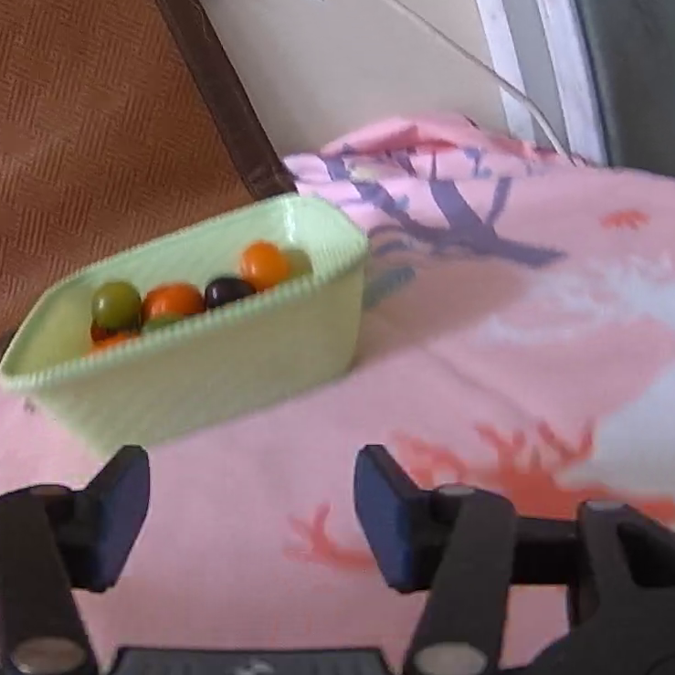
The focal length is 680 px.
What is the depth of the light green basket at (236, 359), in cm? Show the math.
Physical size ~ 14.8 cm
Edges: (17, 393), (364, 267)
Size in pixels = sqrt((364 - 17)**2 + (393 - 267)**2) = 369 px
Depth = focal length * physical size / size in pixels = 680 * 14.8 / 369 = 27.3 cm
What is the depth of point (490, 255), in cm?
35.5
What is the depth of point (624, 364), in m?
0.228
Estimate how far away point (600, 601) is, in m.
0.061
